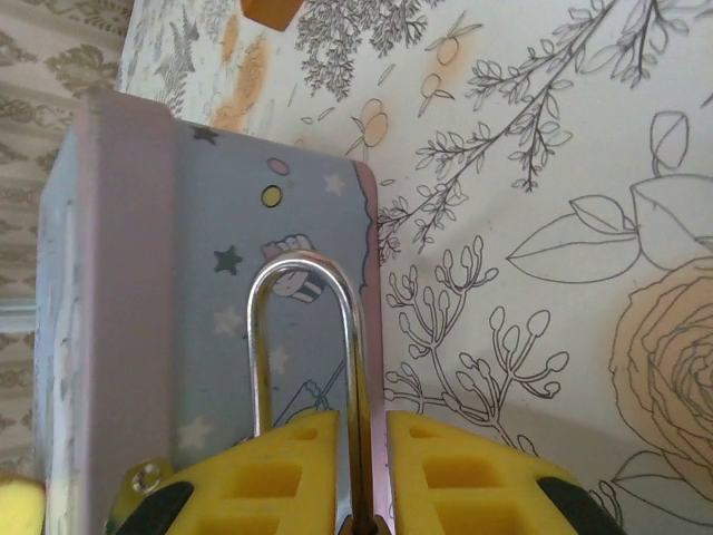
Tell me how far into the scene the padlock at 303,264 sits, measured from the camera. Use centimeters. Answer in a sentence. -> It's 8.4 cm away.
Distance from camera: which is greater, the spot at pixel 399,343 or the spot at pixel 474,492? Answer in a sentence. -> The spot at pixel 399,343, it's more distant.
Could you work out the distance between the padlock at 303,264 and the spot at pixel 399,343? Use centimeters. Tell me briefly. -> approx 4.8 cm
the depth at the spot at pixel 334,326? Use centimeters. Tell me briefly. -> Roughly 11.2 cm from the viewpoint.
